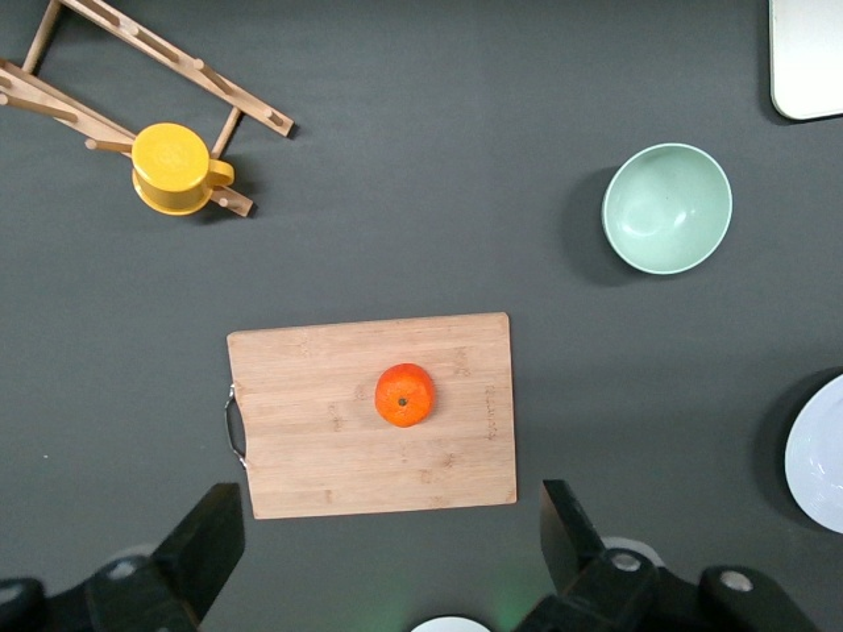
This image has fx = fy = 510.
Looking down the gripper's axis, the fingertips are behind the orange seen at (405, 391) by 382 mm.
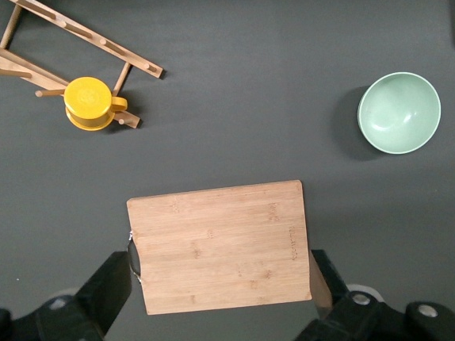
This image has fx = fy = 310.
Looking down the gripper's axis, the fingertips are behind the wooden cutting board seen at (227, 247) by 410 mm.
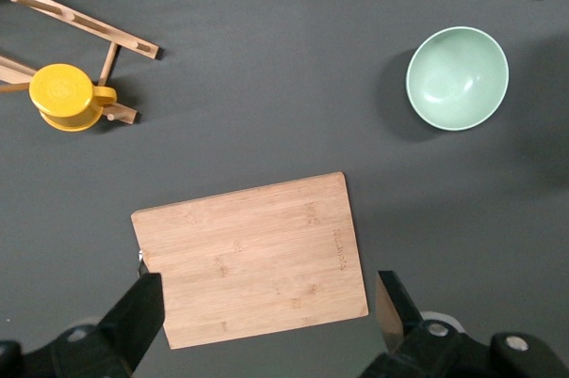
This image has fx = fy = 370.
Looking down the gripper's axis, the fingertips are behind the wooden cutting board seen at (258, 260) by 392 mm.
